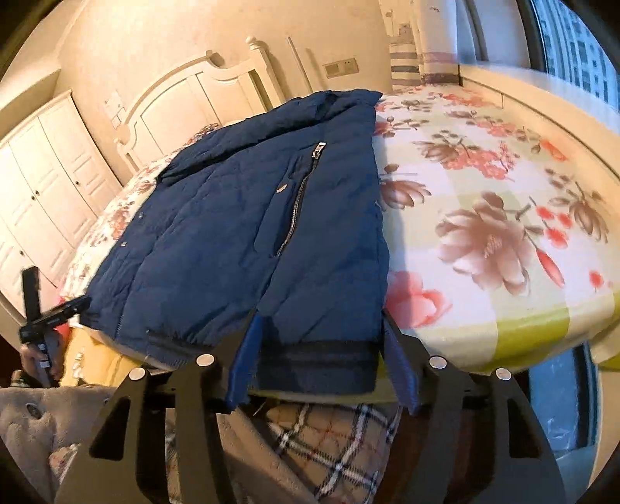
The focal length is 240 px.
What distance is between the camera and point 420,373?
0.069 metres

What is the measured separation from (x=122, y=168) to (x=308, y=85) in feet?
6.031

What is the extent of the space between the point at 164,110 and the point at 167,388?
1.764 m

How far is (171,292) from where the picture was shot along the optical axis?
18.6 centimetres

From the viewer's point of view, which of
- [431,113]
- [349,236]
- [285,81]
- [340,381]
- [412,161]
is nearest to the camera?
[340,381]

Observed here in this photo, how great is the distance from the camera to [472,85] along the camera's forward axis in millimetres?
336

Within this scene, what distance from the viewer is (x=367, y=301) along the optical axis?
0.116 metres

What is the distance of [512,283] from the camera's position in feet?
0.333

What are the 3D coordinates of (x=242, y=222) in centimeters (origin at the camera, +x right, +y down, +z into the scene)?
(-6.7, -3.1, 21.9)

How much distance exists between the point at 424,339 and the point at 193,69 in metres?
1.597

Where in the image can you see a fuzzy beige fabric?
[35,419]

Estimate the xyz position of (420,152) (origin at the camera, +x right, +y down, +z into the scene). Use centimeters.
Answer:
(11.8, -11.2, 22.3)

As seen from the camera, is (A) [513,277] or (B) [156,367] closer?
(A) [513,277]

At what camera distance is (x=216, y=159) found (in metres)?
0.385

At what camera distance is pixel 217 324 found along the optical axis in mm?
152

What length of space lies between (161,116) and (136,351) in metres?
1.701

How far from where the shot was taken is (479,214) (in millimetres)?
143

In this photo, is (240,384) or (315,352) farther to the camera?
(315,352)

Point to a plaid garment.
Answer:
(329, 441)
